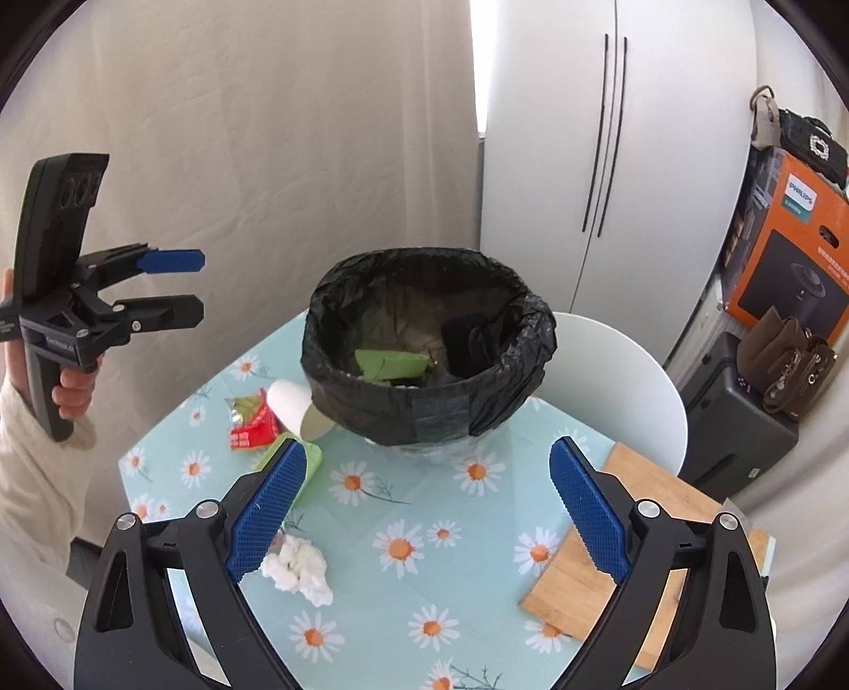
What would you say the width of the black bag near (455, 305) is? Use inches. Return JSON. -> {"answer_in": 9.1}
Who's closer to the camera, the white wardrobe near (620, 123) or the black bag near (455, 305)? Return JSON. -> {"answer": "black bag"}
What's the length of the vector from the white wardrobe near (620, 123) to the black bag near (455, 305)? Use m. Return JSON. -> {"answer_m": 0.957}
